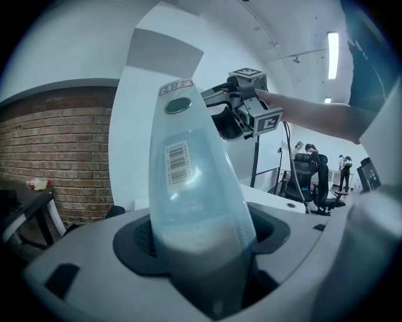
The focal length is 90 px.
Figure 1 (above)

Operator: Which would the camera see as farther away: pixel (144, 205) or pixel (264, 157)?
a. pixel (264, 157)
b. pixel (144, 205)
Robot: a
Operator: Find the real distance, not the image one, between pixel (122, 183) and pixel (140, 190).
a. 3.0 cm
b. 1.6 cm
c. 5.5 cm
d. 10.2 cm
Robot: d
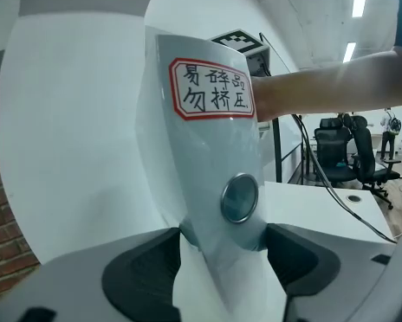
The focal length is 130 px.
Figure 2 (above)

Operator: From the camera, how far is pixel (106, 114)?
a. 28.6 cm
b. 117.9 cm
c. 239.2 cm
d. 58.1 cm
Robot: a
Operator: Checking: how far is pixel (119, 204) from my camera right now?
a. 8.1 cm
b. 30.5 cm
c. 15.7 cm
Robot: b
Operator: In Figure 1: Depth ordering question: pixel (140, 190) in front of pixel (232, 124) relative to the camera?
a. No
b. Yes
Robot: a
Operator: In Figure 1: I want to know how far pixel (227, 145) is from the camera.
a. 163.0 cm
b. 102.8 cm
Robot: b
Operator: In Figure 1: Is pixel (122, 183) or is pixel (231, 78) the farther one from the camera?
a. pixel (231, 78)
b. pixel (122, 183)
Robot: b
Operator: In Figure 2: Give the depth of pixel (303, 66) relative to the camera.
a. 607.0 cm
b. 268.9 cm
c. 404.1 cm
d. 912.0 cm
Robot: b
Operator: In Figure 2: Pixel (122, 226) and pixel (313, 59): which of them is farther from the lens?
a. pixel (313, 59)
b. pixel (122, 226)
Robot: a
